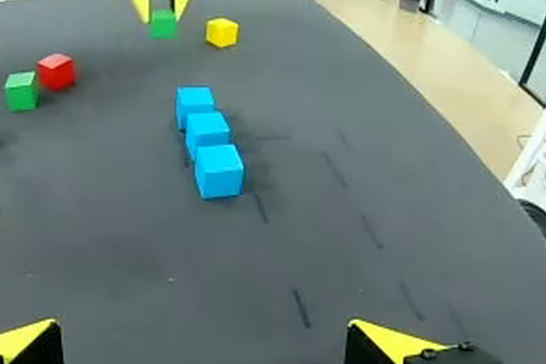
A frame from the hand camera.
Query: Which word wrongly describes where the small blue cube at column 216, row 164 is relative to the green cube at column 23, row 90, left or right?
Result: left
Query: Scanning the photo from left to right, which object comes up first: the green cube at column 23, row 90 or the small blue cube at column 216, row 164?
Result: the green cube
